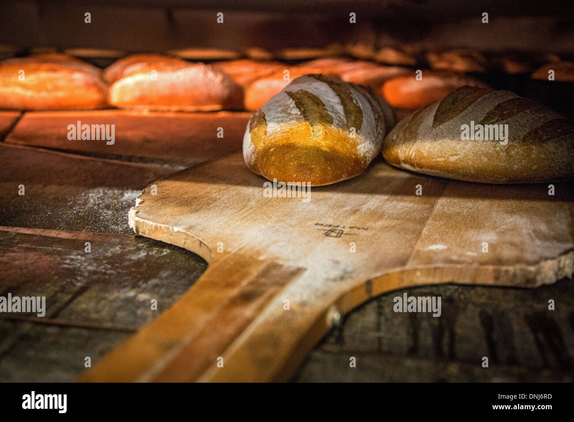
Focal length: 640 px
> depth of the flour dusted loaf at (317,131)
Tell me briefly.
In this image, the depth of the flour dusted loaf at (317,131) is roughly 64.6cm.
